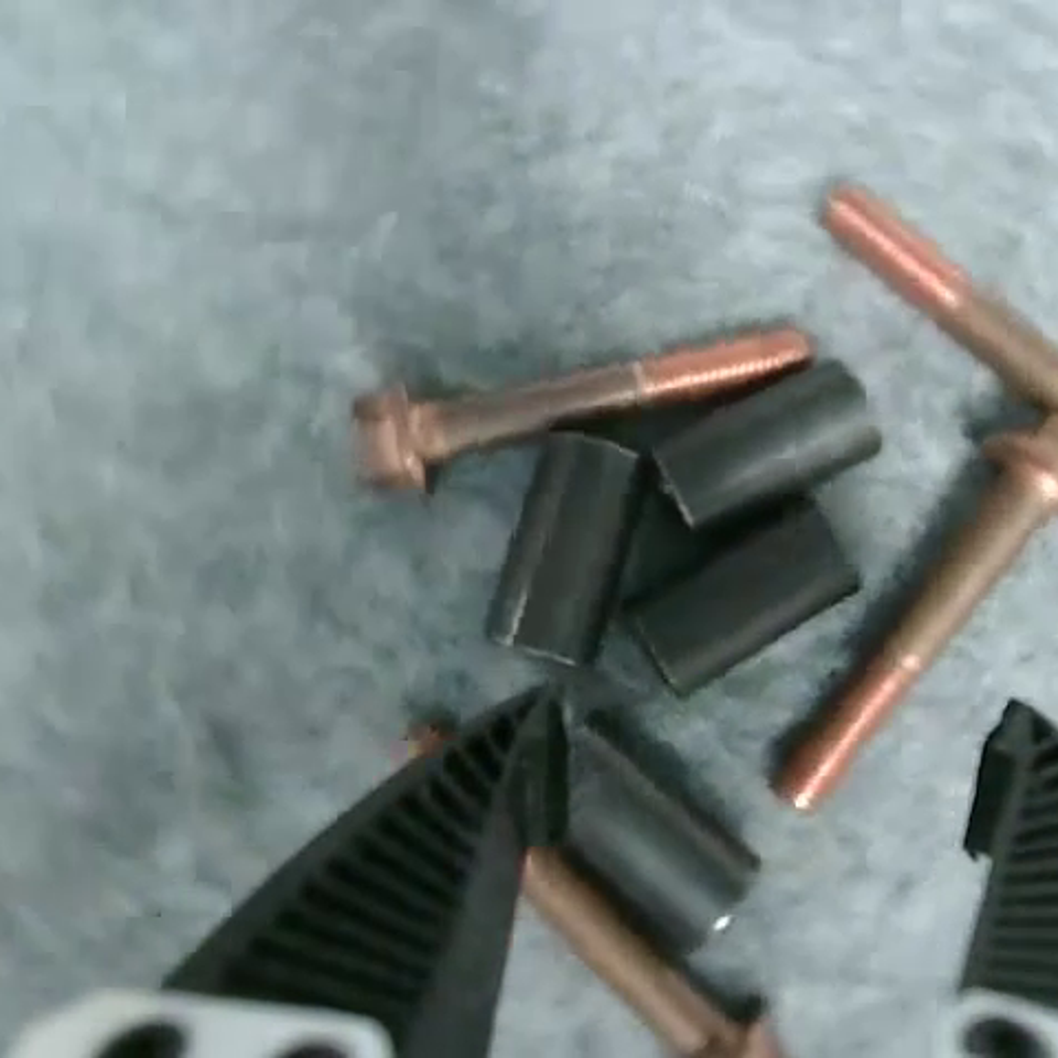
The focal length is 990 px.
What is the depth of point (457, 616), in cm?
16.0
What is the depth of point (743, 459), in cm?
15.1
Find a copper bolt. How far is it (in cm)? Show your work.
Pixel: (406, 435)
Edge pixels: (360, 444), (739, 387)
Size in the image = sqrt((739 - 360)^2 + (444 - 387)^2) = 383 px
True size ≈ 6.1 cm
Depth = focal length * true size / size in the image = 990 * 6.1 / 383 = 15.8 cm
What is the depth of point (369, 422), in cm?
15.1
